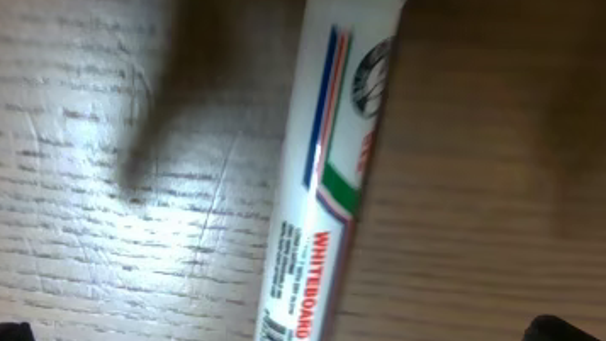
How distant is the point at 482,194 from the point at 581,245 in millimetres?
25

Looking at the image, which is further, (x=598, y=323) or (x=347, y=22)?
(x=598, y=323)

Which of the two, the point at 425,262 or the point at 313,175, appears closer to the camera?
the point at 313,175

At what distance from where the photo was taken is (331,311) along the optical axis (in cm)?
12.9

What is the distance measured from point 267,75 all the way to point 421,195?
40 millimetres

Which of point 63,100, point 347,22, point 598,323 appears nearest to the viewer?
point 347,22

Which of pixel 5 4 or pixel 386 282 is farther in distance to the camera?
pixel 386 282

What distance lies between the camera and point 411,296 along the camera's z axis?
0.126 metres

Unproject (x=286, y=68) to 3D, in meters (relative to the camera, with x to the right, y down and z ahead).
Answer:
(-0.003, -0.019, 0.101)

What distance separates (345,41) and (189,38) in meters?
0.031

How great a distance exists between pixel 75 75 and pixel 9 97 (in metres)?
0.015

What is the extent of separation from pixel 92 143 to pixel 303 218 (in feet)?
0.152

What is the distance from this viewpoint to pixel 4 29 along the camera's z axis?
0.099 m

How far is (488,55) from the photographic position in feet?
0.325

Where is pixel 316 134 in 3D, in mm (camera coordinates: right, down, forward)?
(2, -6, 92)

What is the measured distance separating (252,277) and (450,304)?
45mm

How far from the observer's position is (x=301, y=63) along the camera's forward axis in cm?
9.0

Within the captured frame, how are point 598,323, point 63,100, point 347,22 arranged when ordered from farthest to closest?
1. point 598,323
2. point 63,100
3. point 347,22

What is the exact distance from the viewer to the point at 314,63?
3.46 inches

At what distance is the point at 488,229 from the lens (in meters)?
0.116

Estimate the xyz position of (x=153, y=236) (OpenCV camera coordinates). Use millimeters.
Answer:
(-33, 15, 121)

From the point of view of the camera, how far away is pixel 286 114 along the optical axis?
10.6cm

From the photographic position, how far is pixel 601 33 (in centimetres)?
9.6
